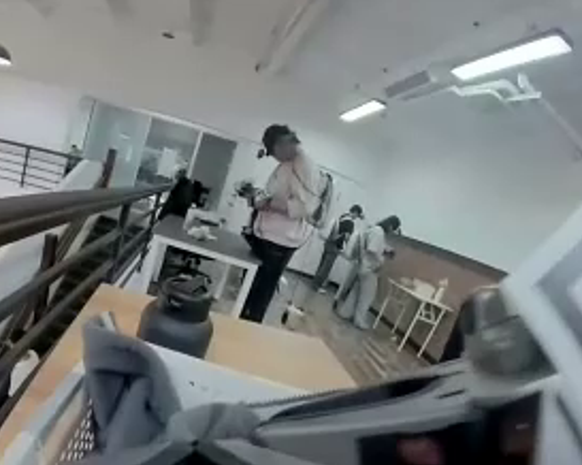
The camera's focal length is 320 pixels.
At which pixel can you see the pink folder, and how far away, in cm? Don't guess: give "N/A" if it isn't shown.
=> N/A
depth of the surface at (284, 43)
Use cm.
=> 438 cm
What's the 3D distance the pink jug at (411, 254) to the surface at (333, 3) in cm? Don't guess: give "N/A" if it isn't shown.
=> N/A
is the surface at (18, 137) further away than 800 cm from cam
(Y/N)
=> N
